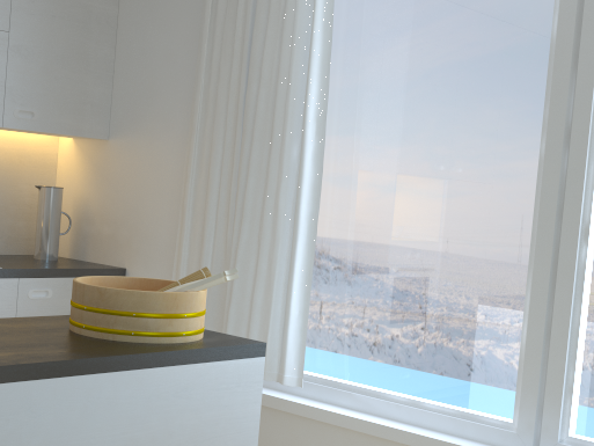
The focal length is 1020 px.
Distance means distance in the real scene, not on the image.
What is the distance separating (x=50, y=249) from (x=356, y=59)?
70.9 inches

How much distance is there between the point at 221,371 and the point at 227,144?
174cm

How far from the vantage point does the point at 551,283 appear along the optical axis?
3538mm

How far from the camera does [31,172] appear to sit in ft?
16.7

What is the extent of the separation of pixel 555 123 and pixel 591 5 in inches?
15.9

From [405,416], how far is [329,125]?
1.21 metres

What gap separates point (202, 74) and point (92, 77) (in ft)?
2.24

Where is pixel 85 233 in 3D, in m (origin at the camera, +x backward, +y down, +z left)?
(-5.03, 0.05, 1.05)

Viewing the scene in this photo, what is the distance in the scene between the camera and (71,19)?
15.5ft

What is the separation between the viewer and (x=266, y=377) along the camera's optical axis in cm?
408

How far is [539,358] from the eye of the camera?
11.6 feet

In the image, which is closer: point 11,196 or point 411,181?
point 411,181

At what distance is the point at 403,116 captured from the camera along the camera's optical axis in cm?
397

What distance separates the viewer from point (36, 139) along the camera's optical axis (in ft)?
16.7

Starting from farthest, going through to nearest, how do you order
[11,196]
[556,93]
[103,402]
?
[11,196] → [556,93] → [103,402]

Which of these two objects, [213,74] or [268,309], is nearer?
[268,309]

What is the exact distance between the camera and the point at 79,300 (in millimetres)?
2752

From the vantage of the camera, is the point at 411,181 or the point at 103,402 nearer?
the point at 103,402

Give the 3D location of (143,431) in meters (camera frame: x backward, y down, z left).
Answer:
(-2.55, 0.52, 0.39)

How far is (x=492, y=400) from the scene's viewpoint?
368 centimetres

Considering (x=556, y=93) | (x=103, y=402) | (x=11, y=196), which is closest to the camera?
(x=103, y=402)

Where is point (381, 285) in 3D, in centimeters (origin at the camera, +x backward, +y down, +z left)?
(-400, 24, -33)

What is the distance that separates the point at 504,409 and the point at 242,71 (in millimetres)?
1731
